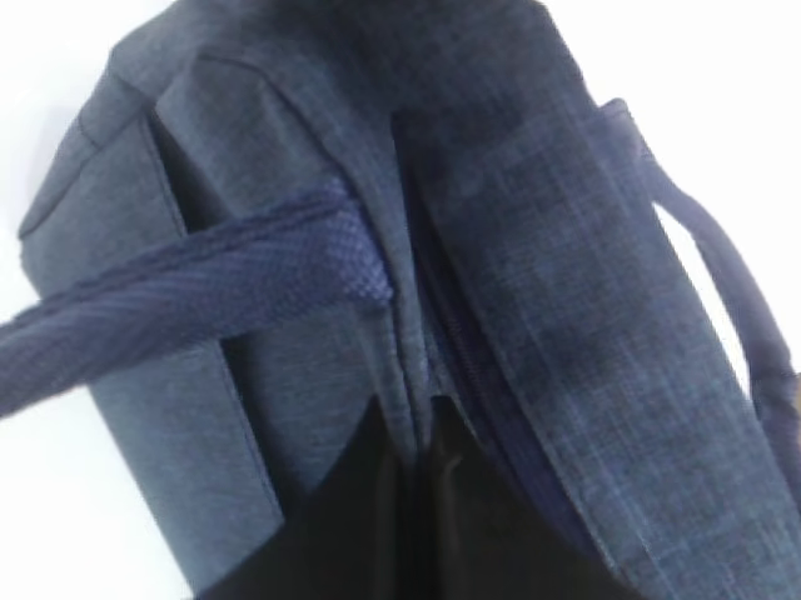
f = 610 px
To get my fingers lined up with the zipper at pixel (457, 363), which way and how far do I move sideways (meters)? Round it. right by 0.01 m
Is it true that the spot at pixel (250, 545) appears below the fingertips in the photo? yes
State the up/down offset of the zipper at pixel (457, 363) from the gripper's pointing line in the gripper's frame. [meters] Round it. up by 0.01 m
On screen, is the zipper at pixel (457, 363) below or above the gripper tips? above
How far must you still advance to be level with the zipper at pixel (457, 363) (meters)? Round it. 0.02 m
